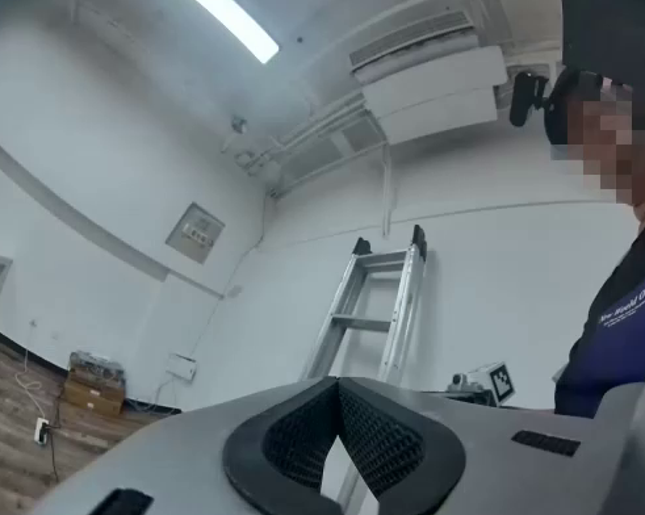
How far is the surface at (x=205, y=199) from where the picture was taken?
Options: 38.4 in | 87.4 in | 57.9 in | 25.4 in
87.4 in
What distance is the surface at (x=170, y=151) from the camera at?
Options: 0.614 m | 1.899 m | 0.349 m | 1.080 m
1.899 m
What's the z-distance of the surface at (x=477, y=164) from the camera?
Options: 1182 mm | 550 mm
1182 mm
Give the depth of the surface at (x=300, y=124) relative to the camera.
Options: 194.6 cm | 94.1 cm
194.6 cm
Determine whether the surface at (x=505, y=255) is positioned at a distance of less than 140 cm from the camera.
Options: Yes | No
Yes
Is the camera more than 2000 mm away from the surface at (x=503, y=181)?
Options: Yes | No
No
